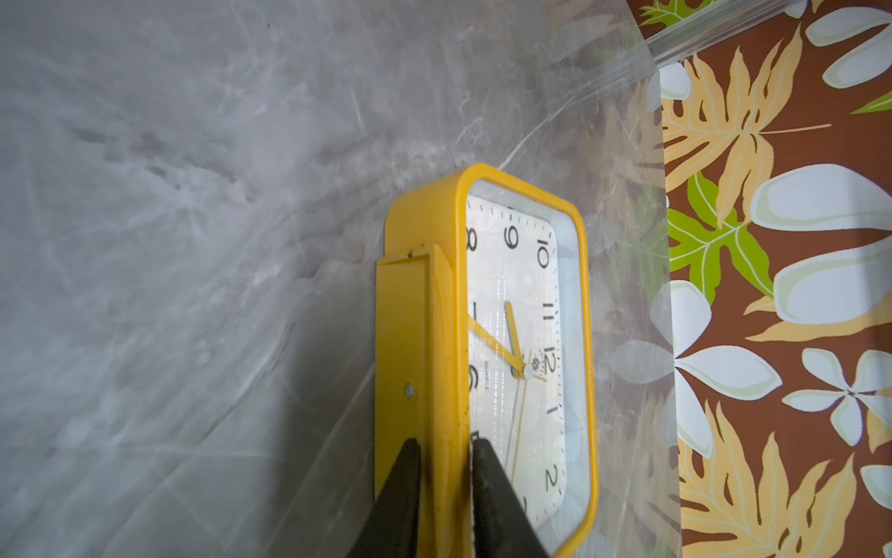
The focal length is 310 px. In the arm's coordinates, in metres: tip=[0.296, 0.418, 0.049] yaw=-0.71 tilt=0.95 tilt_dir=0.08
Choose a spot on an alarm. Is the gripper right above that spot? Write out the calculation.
Alarm: at (481, 274)
Spot straight below the gripper: (390, 433)
Gap right in the image ~ 0.022 m
Gap up in the image ~ 0.056 m
Image right, in the arm's axes = (cos(yaw), sin(yaw)) = (cos(-0.71), sin(-0.71)) = (0.758, -0.652)
Image up, in the arm's axes = (-sin(yaw), cos(yaw)) = (0.652, 0.758)
Move = gap right * image right + gap up * image up = 0.022 * (0.758, -0.652) + 0.056 * (0.652, 0.758) = (0.053, 0.028) m
Goal = tip + move = (0.296, 0.418) + (0.053, 0.028) = (0.349, 0.446) m
Length of the move = sqrt(0.053**2 + 0.028**2) = 0.060 m
Lined up (within 0.02 m)? 0.060 >= 0.02, so no
